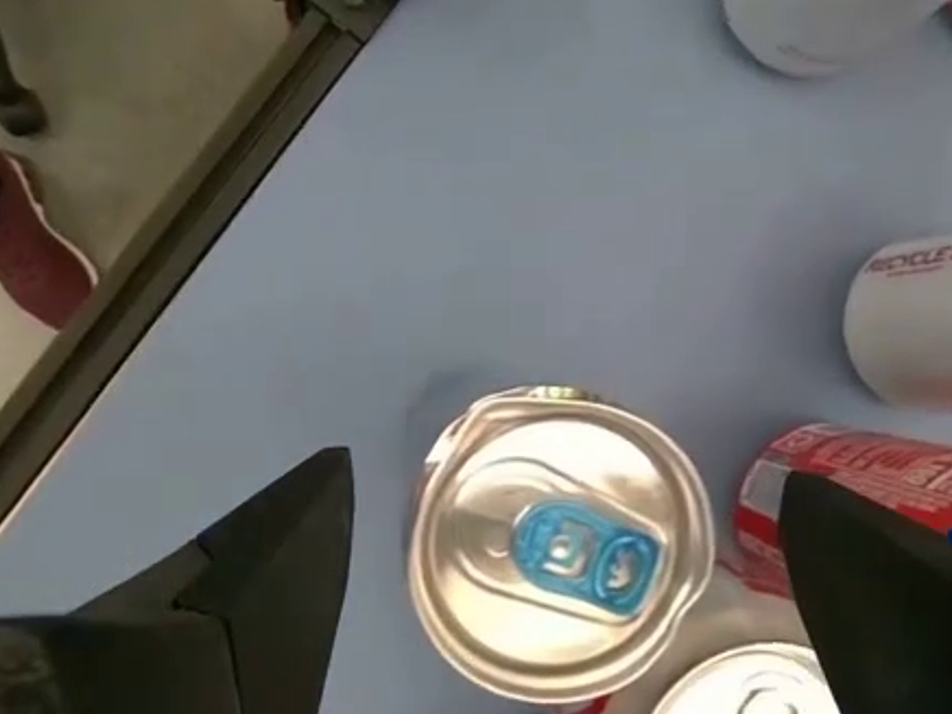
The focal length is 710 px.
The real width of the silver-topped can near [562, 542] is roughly 4.9 centimeters.
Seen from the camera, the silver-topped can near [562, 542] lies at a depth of 11.7 centimeters.
